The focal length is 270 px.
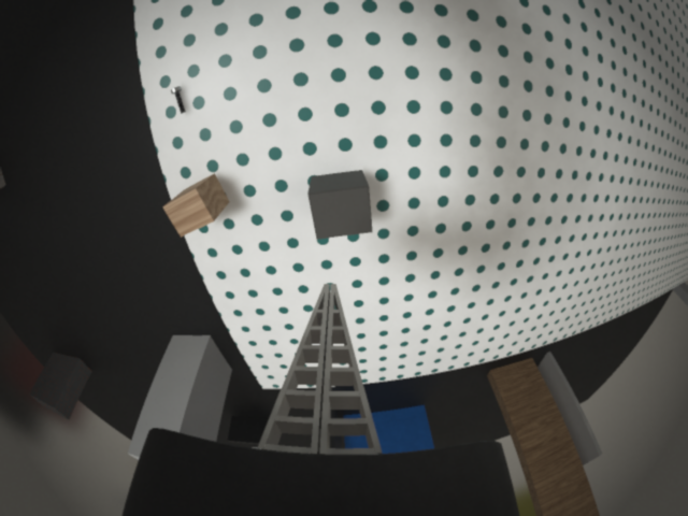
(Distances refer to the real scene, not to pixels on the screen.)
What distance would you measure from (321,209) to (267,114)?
0.366 ft

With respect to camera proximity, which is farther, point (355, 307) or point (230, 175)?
point (355, 307)

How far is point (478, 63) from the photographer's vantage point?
0.206 meters

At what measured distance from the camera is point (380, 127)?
9.72 inches

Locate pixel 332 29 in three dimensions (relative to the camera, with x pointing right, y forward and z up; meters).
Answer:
(-0.010, 0.189, 0.211)

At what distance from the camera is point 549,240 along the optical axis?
0.332 m

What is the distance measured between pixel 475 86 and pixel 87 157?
1439 mm

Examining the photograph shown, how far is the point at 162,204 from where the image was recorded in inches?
37.77

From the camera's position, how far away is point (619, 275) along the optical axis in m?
0.396

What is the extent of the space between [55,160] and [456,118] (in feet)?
5.497

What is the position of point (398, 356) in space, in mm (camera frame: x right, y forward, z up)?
(96, 453, -173)

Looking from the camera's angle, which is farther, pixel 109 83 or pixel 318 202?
pixel 109 83

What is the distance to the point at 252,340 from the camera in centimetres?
41.2

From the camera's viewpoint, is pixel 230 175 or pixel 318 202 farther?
pixel 230 175

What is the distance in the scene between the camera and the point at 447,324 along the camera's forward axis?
16.27 inches

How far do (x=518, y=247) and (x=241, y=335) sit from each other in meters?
0.444

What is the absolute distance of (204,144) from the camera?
0.243 meters

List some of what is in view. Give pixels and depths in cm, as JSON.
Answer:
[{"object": "block", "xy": [340, 204], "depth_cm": 23.5}, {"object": "bolt", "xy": [178, 98], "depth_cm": 20.5}]
